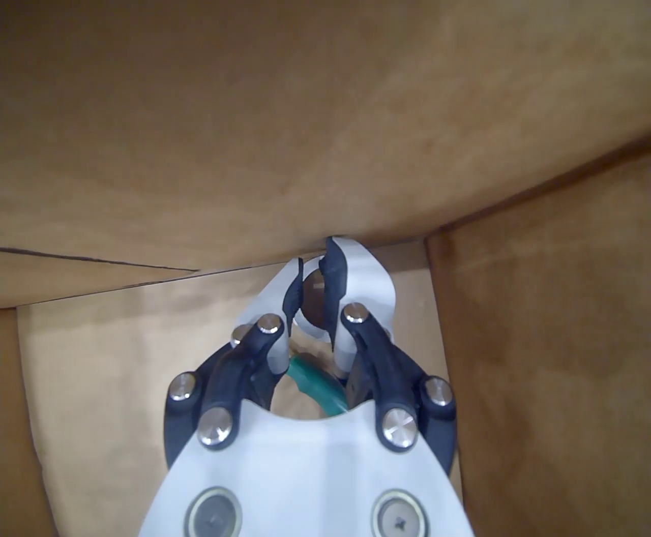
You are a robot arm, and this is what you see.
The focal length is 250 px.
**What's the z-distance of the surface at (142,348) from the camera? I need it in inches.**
6.3

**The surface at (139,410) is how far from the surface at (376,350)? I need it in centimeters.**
17.5

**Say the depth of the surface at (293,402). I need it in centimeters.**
15.2

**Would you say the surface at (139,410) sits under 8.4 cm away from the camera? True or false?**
False

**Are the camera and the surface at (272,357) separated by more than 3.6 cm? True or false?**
True

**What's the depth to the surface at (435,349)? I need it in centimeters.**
15.8

